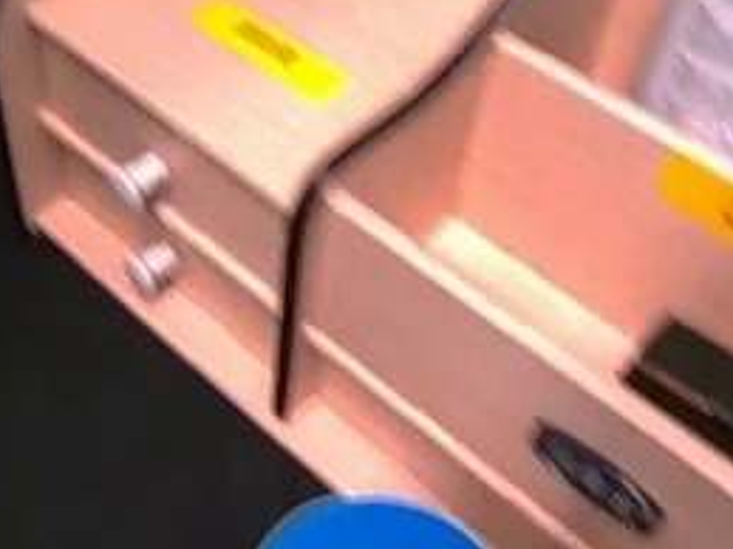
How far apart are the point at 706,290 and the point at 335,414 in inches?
4.07

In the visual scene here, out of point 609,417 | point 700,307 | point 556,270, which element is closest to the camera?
point 609,417

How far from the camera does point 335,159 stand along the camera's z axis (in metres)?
0.248

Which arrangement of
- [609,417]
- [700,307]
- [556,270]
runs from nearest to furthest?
[609,417]
[700,307]
[556,270]

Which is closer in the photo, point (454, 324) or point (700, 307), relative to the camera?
point (454, 324)

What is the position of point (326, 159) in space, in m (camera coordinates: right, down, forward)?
(-0.009, -0.026, 0.248)

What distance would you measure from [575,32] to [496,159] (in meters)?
0.045

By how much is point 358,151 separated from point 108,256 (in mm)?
118

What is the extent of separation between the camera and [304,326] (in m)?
0.280

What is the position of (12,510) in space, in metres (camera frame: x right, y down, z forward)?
(-0.092, 0.062, 0.283)

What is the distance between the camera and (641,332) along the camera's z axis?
28.2cm

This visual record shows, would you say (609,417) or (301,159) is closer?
(609,417)

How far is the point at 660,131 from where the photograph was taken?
24.9 cm

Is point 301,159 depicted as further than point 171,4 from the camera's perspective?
No

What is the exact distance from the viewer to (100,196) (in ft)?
1.081

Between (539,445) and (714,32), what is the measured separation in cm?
9.2

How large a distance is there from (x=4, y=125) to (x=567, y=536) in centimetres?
18.9

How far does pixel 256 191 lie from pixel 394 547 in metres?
0.088

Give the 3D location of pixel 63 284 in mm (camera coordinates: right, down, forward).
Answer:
(-93, 3, 333)

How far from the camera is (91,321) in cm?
32.6

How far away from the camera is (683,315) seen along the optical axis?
0.270 m

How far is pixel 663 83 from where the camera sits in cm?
25.4

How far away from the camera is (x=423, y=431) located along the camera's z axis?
0.878 feet
